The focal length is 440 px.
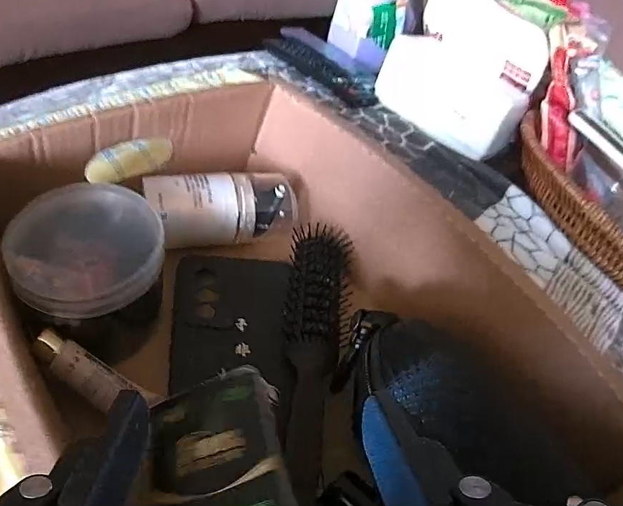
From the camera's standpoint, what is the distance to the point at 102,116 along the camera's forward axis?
0.229m

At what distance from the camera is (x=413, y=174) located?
256 mm

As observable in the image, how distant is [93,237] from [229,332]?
0.090 metres

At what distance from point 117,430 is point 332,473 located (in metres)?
0.146

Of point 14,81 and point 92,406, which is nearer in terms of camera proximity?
point 92,406

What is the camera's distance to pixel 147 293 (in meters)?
0.203

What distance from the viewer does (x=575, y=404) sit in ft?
0.652

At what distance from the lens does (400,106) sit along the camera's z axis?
0.519 metres

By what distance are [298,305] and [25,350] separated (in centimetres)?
15.6

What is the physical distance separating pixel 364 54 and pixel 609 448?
576 mm

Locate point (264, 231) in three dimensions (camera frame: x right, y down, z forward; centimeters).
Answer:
(-3.0, -1.4, 28.7)

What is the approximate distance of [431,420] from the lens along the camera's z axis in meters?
0.173

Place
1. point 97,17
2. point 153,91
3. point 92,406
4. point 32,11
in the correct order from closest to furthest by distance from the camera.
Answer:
1. point 92,406
2. point 153,91
3. point 32,11
4. point 97,17

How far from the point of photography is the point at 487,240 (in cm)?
23.1

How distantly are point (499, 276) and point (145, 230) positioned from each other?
185mm

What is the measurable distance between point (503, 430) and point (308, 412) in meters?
0.098

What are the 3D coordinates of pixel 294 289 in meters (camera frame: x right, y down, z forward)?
(-0.010, 0.022, 0.268)

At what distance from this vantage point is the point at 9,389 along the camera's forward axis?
0.358 ft

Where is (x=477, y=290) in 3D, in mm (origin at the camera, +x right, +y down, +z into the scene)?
(92, 19, 233)

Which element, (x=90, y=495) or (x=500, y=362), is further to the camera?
(x=500, y=362)

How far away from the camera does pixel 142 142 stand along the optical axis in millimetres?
262

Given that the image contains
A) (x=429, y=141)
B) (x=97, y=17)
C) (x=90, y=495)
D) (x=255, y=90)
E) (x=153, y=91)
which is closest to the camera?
(x=90, y=495)

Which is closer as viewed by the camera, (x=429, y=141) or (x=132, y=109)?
(x=132, y=109)
